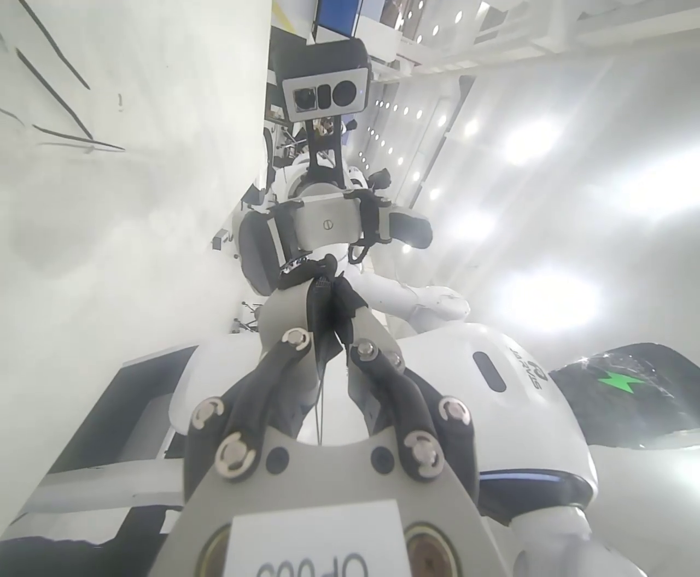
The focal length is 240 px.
how far away is the spot at pixel (590, 490) from the camera in this shot
0.33 m
Need the farther of the spot at pixel (606, 52) and the spot at pixel (468, 150) from the camera.
the spot at pixel (468, 150)
In the actual world, the spot at pixel (590, 490) is how far from the spot at pixel (606, 52)?
5.76 m
In this image, is the spot at pixel (586, 225) over 7 m away from the camera?
no
What's the z-distance of the spot at pixel (389, 25) from the camera?
4.71 m
How far away does the spot at pixel (454, 277) sit from the point where this was shot?
5.01 m
How far is it from the spot at pixel (586, 225) over to the spot at pixel (475, 261)?
1.56 m
